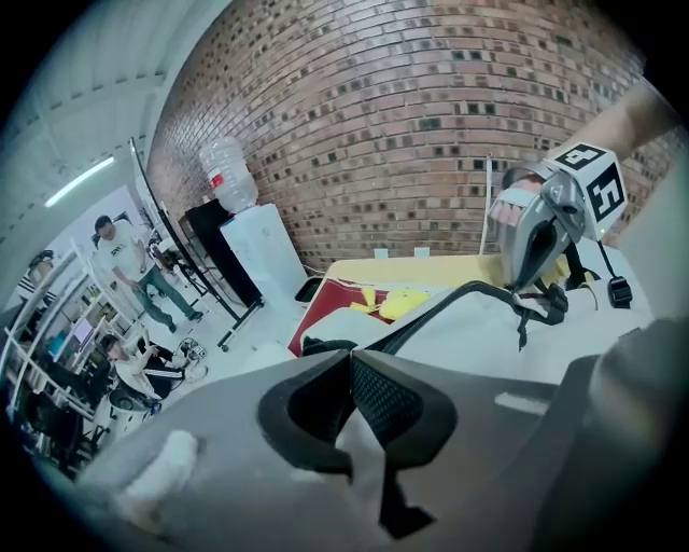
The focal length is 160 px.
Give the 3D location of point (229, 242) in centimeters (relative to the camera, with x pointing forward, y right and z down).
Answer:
(90.6, -75.6, -18.9)

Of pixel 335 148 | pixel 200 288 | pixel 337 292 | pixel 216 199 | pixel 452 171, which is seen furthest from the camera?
pixel 200 288

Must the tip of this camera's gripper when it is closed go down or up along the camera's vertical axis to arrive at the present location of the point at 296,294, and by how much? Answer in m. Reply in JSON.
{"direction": "down", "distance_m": 0.112}

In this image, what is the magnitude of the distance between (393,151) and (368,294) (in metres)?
0.712

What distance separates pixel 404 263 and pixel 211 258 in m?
1.468

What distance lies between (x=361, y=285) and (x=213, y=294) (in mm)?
1295

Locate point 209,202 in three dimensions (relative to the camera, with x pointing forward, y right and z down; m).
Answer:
(1.016, -1.108, -0.556)

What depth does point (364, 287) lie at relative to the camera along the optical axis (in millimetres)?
280

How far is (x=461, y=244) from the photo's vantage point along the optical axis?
78.4cm

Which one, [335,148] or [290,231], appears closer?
[335,148]

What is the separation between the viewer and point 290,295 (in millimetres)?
1091

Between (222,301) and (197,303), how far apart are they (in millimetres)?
1331

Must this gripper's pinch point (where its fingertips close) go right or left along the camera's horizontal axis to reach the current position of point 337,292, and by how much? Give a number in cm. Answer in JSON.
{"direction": "left", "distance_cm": 2.6}

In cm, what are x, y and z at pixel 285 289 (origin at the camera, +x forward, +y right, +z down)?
(105.8, -41.8, 12.2)

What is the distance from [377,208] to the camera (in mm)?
843

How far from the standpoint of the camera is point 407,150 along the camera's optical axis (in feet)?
1.989

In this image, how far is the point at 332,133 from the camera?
65.7 centimetres

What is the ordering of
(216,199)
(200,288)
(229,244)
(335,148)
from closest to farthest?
1. (335,148)
2. (229,244)
3. (216,199)
4. (200,288)

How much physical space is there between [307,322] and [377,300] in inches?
4.70

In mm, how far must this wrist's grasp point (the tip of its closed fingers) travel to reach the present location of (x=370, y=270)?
245

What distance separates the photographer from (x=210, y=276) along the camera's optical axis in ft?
4.637

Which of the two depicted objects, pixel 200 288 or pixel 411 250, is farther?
pixel 200 288

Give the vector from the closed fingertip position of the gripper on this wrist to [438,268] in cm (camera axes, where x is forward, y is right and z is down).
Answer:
(18.5, 17.0, -5.8)

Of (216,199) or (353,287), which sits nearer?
(353,287)

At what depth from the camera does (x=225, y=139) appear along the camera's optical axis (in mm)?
608

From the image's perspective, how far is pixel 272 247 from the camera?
94.0cm

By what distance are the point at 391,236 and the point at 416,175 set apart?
363 mm
